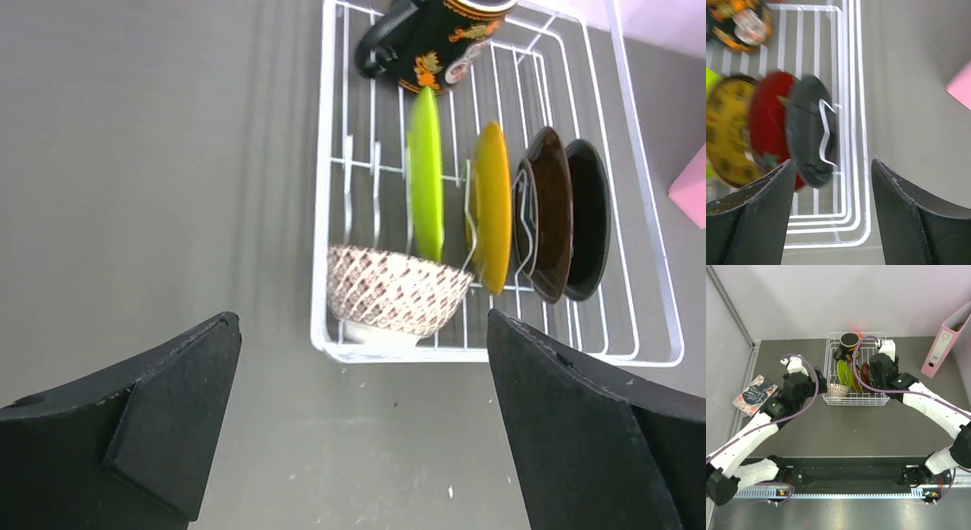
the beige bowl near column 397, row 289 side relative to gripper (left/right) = right
